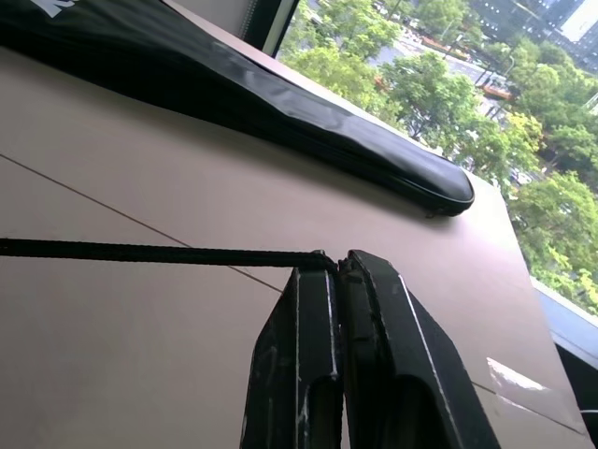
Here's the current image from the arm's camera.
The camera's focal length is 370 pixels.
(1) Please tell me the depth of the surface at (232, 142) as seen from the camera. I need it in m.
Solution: 0.38m
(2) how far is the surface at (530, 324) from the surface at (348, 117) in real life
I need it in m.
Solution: 0.31m
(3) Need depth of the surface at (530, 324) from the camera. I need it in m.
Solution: 0.42m
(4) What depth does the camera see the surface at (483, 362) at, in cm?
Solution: 33cm
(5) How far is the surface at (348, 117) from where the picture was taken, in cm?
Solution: 41cm
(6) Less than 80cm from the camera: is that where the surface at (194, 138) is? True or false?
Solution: true
